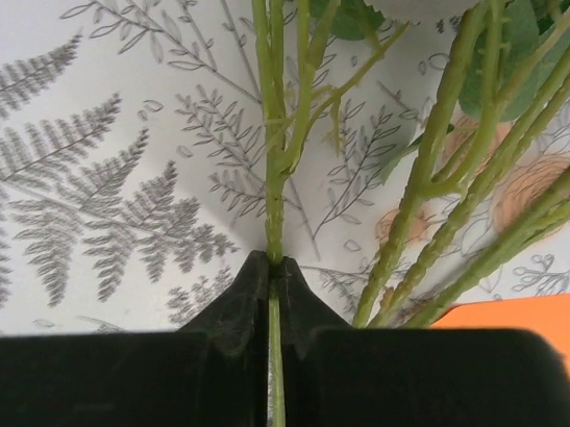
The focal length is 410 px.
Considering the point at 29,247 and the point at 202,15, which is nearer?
the point at 202,15

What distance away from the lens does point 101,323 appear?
6.13 inches

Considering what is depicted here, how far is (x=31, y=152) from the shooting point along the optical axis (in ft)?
0.397

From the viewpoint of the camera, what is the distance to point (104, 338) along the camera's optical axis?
0.033 metres

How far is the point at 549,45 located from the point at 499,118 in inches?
0.90

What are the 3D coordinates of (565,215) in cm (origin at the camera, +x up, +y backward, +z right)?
(-0.1, -16.5, 11.1)

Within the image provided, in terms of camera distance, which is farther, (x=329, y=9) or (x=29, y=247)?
(x=29, y=247)

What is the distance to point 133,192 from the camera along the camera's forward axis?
133mm

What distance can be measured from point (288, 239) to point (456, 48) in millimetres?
82

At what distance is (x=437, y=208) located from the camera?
0.515 ft

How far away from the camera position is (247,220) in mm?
145

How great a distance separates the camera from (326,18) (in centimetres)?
11.6

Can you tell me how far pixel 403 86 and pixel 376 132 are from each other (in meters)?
0.017

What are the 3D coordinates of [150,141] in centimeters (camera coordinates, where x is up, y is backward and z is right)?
(2.3, -12.6, -4.2)

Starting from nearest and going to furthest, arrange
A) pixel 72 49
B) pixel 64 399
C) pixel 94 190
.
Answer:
pixel 64 399, pixel 72 49, pixel 94 190

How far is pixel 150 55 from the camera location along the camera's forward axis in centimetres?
11.4

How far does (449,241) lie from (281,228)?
67 millimetres

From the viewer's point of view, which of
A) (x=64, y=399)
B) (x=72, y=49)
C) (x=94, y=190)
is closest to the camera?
(x=64, y=399)

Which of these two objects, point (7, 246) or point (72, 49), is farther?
point (7, 246)

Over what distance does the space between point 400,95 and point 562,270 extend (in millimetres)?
119

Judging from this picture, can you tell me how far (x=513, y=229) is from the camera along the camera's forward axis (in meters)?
0.166

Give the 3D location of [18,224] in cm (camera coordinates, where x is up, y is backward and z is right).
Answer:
(-0.4, -13.1, -8.9)

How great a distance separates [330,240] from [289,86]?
0.196 feet
